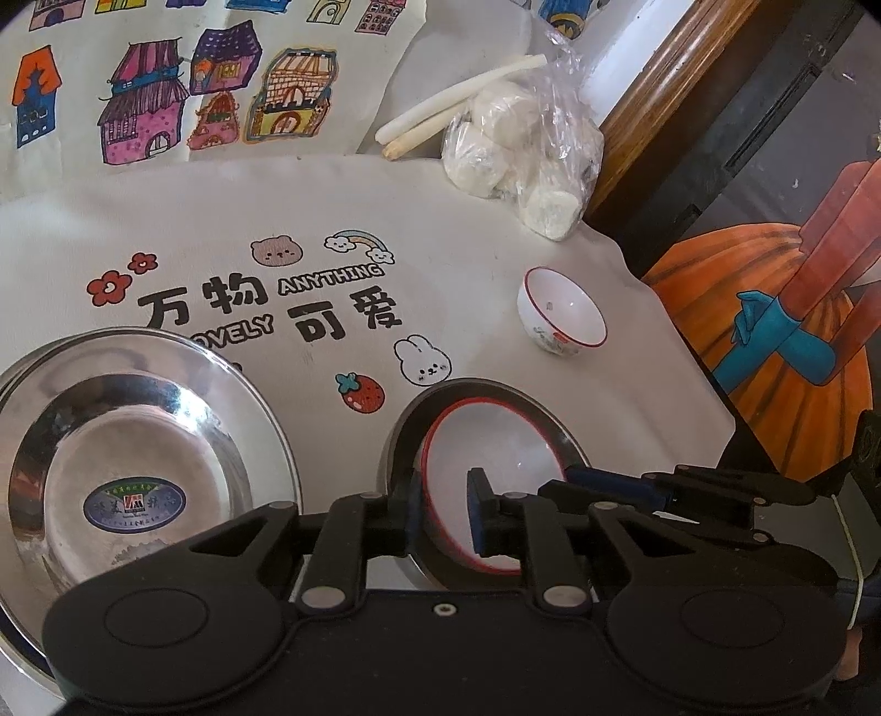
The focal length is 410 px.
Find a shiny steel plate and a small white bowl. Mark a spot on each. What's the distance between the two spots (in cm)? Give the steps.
Shiny steel plate: at (136, 441), depth ≈ 14.8 cm
Small white bowl: at (561, 309), depth ≈ 37.1 cm
Difference across the image ≈ 26.6 cm
Depth difference = 37.1 - 14.8 = 22.3 cm
Total distance = sqrt(difference across the image^2 + depth difference^2) = sqrt(26.6^2 + 22.3^2) = 34.7 cm
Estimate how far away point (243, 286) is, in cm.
24.0
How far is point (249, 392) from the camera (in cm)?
16.9
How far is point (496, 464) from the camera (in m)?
0.195
